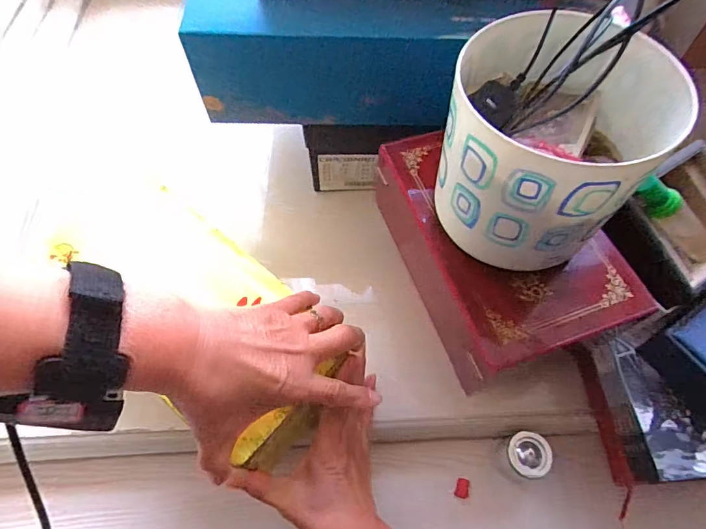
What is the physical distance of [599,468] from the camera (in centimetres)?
38.8

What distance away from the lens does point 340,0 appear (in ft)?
1.240

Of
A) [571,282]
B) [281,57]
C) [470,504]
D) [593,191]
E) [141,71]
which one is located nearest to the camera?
[593,191]

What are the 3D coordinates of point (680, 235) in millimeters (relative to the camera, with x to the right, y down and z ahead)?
(287, -25, 363)

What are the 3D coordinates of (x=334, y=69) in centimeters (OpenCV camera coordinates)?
(-1.5, -17.2, 38.8)

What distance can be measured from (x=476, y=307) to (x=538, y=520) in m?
0.257

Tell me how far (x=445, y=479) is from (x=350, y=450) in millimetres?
147

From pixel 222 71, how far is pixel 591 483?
506 millimetres

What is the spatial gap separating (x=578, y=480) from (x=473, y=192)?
1.043ft

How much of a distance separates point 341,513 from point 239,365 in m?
0.160

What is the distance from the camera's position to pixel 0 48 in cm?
62.6

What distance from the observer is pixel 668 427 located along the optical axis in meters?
0.335

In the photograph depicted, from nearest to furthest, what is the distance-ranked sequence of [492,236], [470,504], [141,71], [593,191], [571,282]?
1. [593,191]
2. [492,236]
3. [571,282]
4. [470,504]
5. [141,71]

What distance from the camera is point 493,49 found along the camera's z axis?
28.3 centimetres

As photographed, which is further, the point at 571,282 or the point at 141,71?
the point at 141,71

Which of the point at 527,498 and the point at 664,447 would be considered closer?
the point at 664,447

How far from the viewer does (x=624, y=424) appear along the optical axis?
358mm

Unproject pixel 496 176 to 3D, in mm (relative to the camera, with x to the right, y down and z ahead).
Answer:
(82, -50, 243)

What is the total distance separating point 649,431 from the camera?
0.333 meters

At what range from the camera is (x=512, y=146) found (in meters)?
0.225

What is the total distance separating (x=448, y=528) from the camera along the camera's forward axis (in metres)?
0.415
